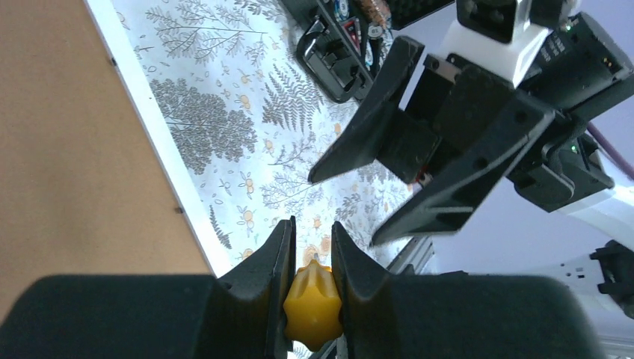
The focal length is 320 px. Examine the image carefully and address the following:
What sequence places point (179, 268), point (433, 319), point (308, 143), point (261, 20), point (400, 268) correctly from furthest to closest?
point (400, 268), point (308, 143), point (261, 20), point (179, 268), point (433, 319)

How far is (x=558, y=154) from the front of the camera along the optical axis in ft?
0.893

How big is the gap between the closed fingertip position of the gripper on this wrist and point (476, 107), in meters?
0.137

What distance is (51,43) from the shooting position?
0.200m

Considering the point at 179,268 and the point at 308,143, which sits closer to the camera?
the point at 179,268

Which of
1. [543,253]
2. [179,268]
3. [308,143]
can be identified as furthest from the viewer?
[543,253]

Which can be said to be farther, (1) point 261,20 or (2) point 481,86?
(1) point 261,20

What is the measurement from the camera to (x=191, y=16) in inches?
12.54

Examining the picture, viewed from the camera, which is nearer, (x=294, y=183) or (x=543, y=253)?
(x=294, y=183)

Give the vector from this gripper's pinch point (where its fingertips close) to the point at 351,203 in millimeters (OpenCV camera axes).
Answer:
(59, 15, 400)

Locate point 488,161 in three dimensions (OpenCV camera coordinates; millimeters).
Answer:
(99, -12, 186)

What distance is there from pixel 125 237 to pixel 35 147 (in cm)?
7.5

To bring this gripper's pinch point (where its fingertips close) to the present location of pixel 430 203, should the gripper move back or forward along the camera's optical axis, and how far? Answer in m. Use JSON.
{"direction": "forward", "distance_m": 0.048}

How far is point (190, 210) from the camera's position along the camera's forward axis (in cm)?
26.1

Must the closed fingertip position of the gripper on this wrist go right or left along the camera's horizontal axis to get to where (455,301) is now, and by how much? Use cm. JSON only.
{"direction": "right", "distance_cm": 1.6}

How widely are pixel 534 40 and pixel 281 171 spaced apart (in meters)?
0.286

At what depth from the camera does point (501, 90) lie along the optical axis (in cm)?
19.4

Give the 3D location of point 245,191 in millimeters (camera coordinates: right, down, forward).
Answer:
(-79, 9, 350)

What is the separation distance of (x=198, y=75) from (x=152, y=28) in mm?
54

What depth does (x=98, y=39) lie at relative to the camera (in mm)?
223

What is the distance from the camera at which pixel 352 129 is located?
22.6 centimetres

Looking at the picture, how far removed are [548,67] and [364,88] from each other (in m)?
0.353

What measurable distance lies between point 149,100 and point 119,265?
0.124 metres

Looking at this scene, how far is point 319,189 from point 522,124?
0.316 meters

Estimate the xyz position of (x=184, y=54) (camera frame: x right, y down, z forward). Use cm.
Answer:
(-12.9, -12.4, 30.7)

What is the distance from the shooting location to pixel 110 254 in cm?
21.1

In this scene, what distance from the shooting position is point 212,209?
0.310m
